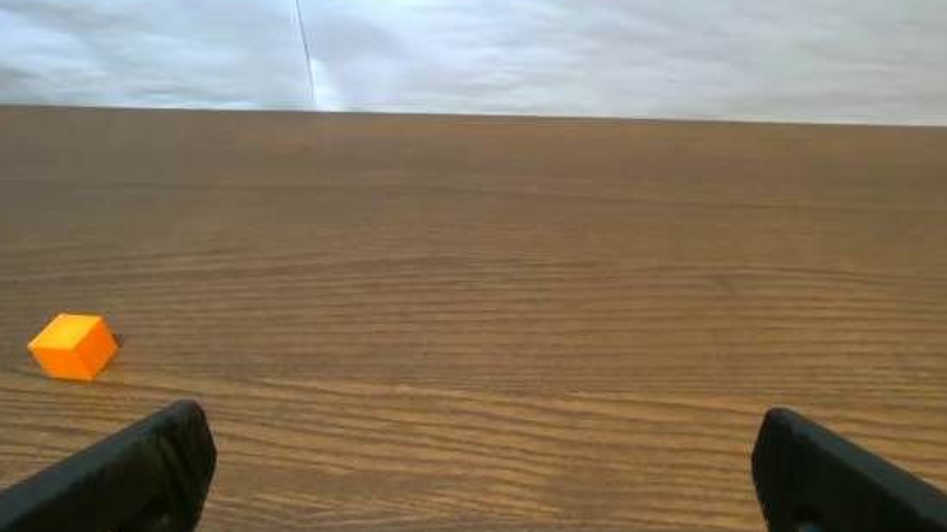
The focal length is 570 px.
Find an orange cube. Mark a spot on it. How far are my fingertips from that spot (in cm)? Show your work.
Where the fingertips would meet: pixel (481, 437), depth ≈ 9.9 cm
Orange cube: pixel (74, 346), depth ≈ 30.7 cm
Forward = object depth - fingertip depth = 30.7 - 9.9 = 20.8 cm
Right of the fingertips ≈ -22.2 cm
Down from the fingertips ≈ 1.5 cm
Straight-line distance = √(forward² + right² + down²) = √(20.8² + (-22.2)² + 1.5²) = 30.5 cm
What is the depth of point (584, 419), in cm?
29.6
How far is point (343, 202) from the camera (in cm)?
47.7
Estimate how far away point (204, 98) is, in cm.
63.6
